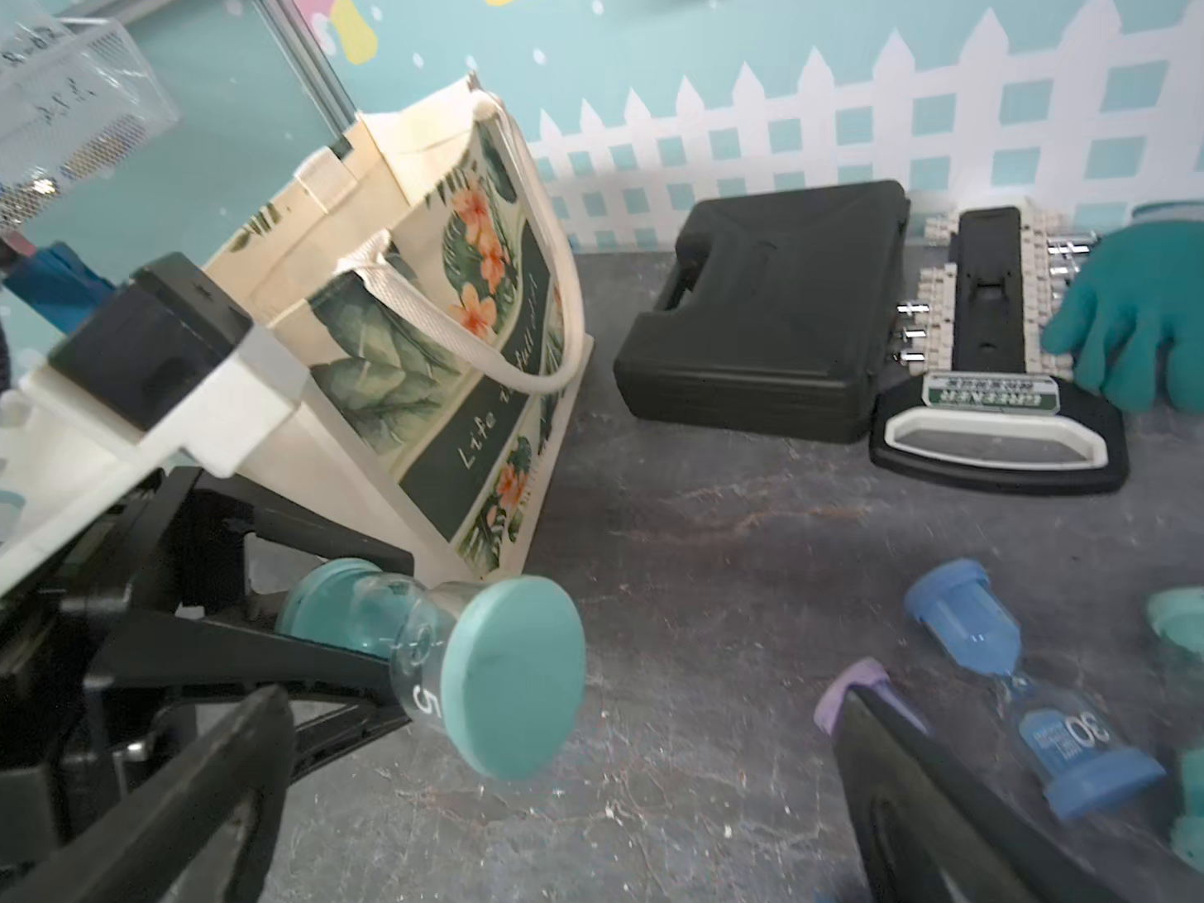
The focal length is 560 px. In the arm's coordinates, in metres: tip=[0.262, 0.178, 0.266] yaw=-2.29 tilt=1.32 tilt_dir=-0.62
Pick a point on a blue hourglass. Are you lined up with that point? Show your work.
Blue hourglass: at (1064, 742)
Spot straight below the gripper: below the picture
Error right in the picture ≈ 0.138 m
Error up in the picture ≈ 0.050 m
Picture right, in the arm's axes = (cos(yaw), sin(yaw)) = (cos(-2.29), sin(-2.29)) = (-0.659, -0.752)
Picture up, in the arm's axes = (-sin(yaw), cos(yaw)) = (0.752, -0.659)
Move = error right · picture right + error up · picture up = 0.138 · (-0.659, -0.752) + 0.050 · (0.752, -0.659) = (-0.053, -0.137) m
Goal = tip + move = (0.262, 0.178) + (-0.053, -0.137) = (0.209, 0.041) m
Distance to move = √((-0.053)² + (-0.137)²) = 0.147 m
Lined up (within 0.02 m)? 0.147 ≥ 0.02, so no
